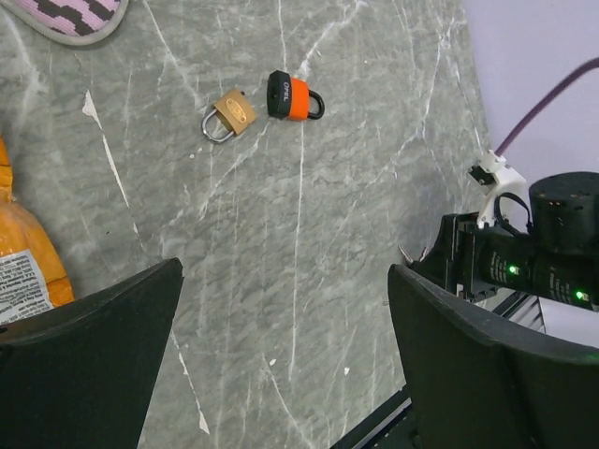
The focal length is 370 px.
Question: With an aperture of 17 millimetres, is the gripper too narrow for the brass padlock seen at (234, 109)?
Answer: yep

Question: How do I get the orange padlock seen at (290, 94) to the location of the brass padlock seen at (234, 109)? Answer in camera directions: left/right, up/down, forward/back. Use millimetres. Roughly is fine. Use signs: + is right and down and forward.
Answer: [-55, 23, -21]

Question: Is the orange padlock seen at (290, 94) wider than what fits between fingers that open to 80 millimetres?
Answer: nope

